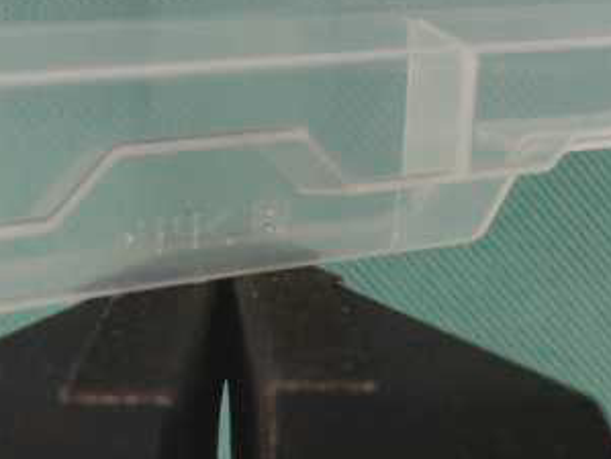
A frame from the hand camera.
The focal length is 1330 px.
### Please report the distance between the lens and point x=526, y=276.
0.223 m

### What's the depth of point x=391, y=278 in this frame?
0.218 m

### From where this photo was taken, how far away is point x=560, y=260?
0.224 m

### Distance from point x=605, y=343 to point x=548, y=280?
0.016 m

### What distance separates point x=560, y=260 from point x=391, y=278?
0.029 m

